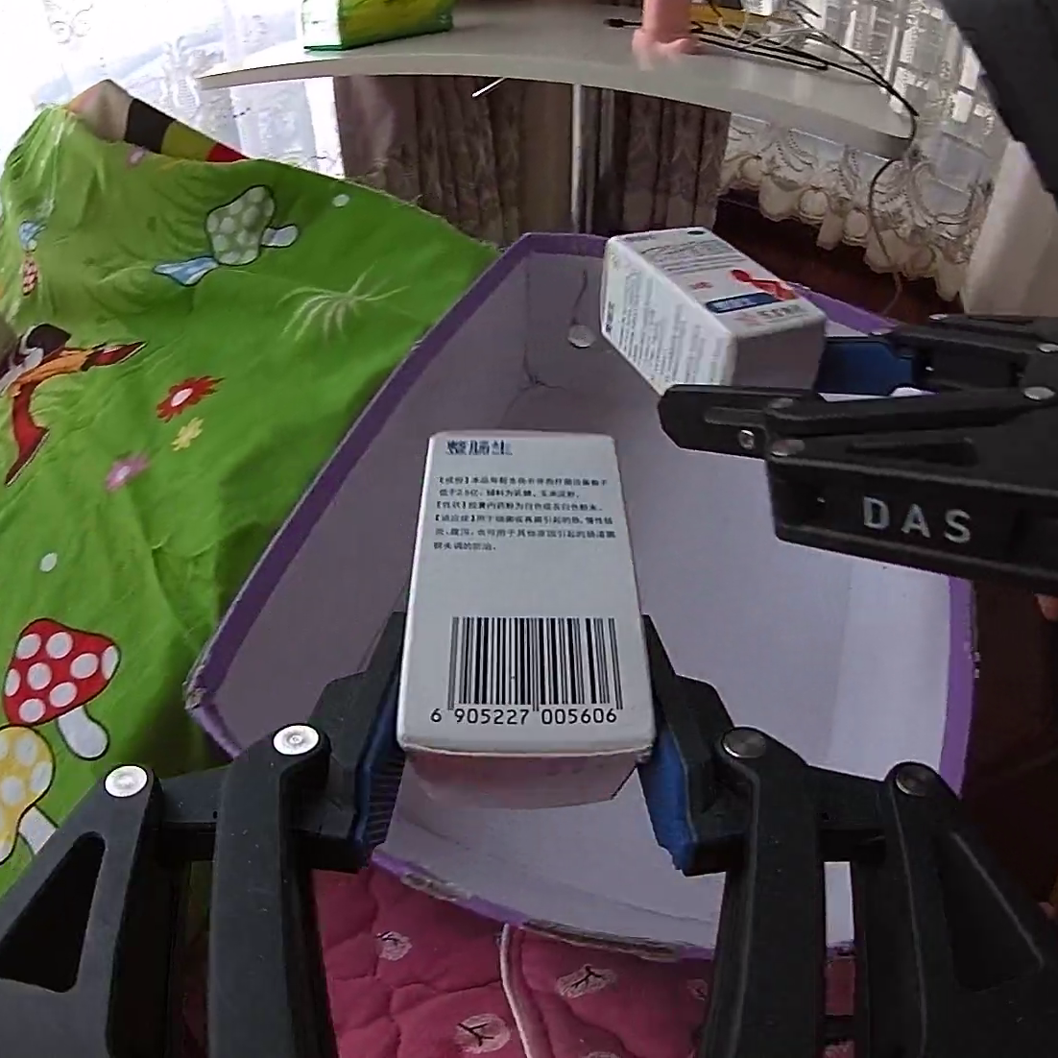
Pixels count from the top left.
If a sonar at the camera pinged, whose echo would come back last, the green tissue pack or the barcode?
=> the green tissue pack
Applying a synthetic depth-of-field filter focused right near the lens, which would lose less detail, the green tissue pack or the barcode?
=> the barcode
